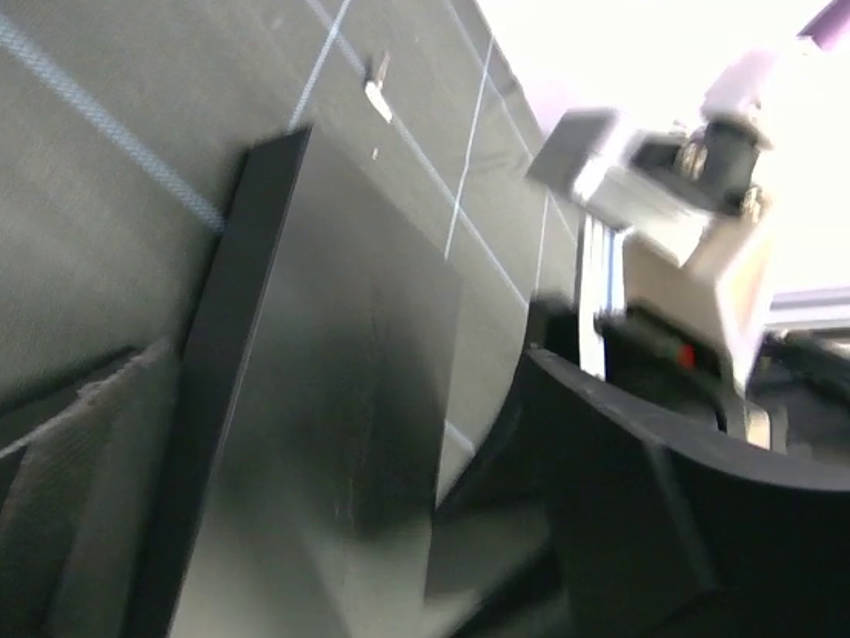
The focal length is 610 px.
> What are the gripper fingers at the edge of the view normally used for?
They are used to grasp and hold objects.
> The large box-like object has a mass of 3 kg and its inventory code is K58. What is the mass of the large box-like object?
3 kg
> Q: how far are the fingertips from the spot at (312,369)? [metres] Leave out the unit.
0.016
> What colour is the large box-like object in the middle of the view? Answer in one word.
Black
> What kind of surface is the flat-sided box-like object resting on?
A dark surface with a grid of lines
